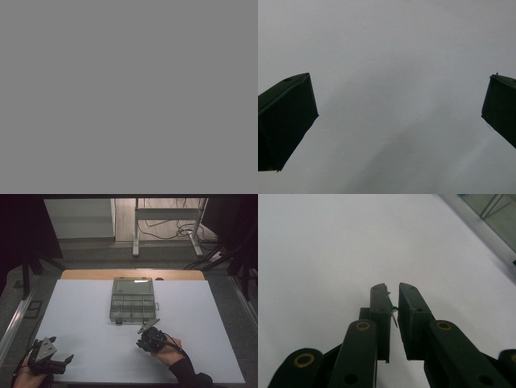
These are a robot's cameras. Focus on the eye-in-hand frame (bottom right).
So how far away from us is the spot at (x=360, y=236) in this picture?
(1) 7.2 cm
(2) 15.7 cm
(2) 15.7 cm
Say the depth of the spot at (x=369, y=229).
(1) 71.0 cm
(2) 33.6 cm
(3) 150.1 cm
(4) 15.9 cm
(4) 15.9 cm
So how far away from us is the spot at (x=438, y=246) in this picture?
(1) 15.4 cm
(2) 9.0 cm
(1) 15.4 cm
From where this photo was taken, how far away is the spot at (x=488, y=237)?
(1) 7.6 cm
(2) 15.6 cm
(2) 15.6 cm
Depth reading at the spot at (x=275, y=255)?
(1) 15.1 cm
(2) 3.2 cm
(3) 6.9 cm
(1) 15.1 cm
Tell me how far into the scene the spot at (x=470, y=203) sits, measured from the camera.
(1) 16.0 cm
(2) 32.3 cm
(1) 16.0 cm
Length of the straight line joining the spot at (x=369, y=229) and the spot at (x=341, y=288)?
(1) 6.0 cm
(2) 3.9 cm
(1) 6.0 cm
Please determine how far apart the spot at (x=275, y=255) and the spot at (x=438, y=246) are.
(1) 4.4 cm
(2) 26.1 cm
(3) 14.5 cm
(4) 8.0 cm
(3) 14.5 cm
